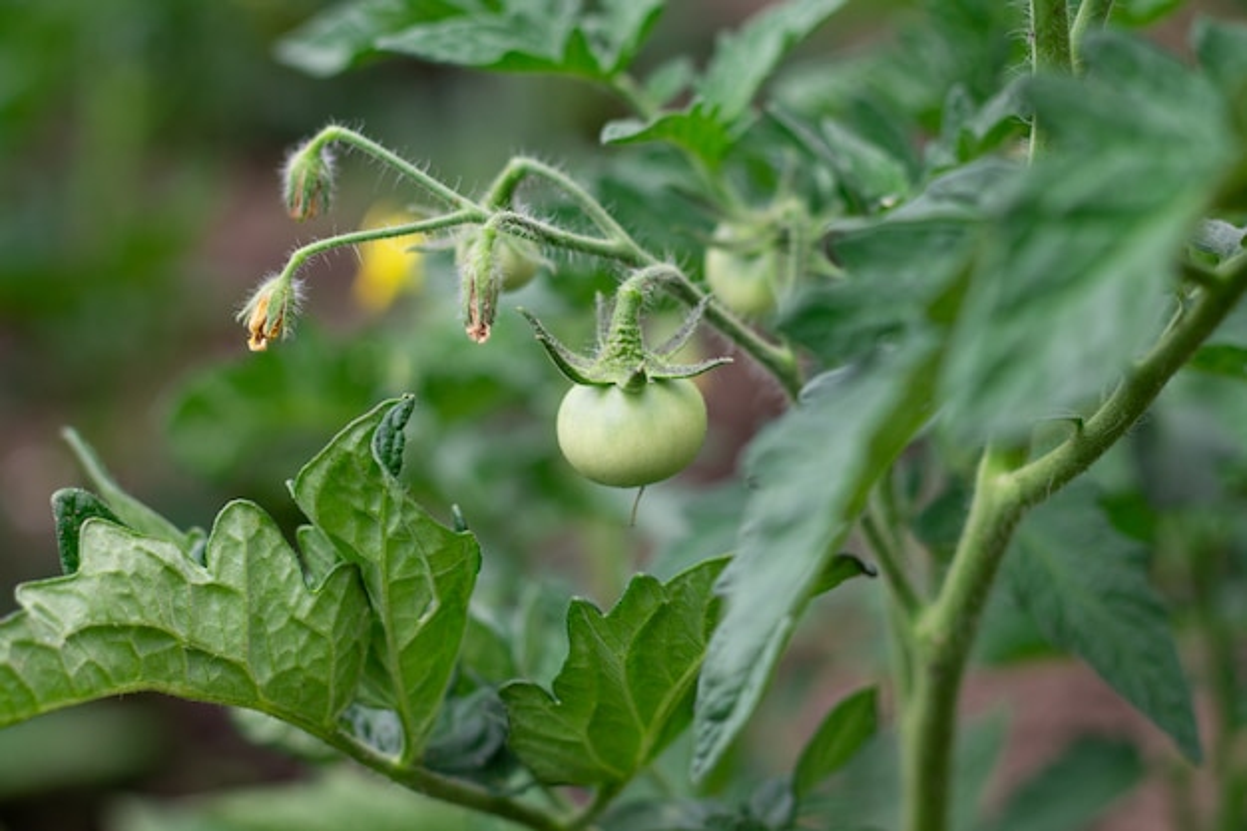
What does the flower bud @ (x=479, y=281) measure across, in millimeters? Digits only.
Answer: 6
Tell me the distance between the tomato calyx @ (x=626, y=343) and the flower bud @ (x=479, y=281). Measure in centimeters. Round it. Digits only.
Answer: 2
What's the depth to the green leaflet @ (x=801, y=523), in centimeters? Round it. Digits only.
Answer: 27
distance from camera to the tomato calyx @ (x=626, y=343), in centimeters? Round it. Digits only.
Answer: 34
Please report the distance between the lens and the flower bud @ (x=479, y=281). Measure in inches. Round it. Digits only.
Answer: 13
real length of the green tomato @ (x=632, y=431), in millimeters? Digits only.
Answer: 21
